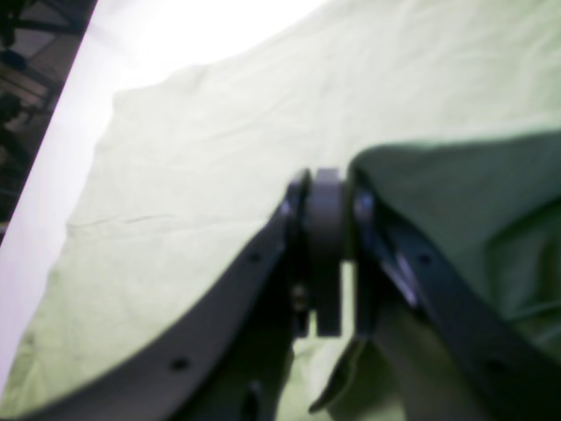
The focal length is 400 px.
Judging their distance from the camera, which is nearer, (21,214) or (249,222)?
(249,222)

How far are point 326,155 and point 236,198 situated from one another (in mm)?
81

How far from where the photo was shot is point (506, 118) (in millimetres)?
188

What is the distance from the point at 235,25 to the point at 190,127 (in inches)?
4.43

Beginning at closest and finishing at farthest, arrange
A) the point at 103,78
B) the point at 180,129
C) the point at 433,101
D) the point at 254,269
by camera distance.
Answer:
the point at 254,269, the point at 433,101, the point at 180,129, the point at 103,78

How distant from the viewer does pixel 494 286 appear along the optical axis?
0.146 metres

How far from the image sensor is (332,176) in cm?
10.8

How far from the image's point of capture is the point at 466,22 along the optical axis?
0.225m

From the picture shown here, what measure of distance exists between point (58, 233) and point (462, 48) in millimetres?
466

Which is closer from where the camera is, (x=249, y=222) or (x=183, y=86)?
(x=249, y=222)

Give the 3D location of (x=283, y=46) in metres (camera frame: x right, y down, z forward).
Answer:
(0.004, -0.135, 0.339)

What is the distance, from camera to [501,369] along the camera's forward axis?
0.052 m

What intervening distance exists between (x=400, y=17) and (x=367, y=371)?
0.733 ft

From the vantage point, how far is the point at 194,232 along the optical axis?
325 mm

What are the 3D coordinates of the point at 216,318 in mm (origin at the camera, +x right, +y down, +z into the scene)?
(-11, 18, 69)

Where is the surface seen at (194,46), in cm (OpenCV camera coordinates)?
(-8.7, -17.1, 44.5)

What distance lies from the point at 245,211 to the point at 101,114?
34.5 centimetres

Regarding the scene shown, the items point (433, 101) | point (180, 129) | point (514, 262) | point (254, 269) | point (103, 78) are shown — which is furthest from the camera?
point (103, 78)

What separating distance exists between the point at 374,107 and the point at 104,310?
288mm

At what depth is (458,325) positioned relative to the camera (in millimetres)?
61

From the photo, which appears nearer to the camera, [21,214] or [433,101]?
[433,101]

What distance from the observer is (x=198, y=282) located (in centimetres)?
30.0

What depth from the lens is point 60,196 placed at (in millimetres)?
536
